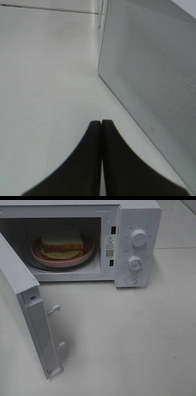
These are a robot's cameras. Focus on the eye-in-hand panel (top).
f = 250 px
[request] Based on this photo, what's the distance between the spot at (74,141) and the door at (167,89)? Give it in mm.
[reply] I get 168 mm.
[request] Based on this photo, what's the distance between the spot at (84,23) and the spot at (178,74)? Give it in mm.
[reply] I get 350 mm.
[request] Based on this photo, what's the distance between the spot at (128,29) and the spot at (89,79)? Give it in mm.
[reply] I get 168 mm.
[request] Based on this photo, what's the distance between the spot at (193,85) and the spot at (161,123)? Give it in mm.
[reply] I get 101 mm.
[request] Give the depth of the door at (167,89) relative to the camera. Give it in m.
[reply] 0.293 m, roughly.
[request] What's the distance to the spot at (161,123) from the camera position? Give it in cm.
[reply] I'd say 34.0 cm.
